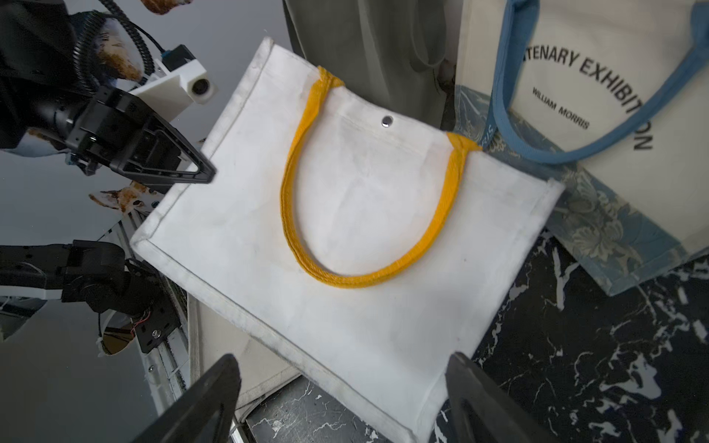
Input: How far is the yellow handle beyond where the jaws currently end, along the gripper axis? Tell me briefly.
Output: Still 15.8 cm.
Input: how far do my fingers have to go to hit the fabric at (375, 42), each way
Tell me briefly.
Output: 3.1 cm right, 13.4 cm up and 26.7 cm forward.
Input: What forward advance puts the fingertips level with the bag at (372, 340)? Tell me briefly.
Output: 8.2 cm along the approach axis.
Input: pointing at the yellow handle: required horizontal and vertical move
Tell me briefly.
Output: 10.1 cm right and 5.0 cm up.
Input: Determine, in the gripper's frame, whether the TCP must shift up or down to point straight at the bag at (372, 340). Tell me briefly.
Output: The gripper should go down.
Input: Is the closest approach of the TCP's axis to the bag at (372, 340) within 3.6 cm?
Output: no
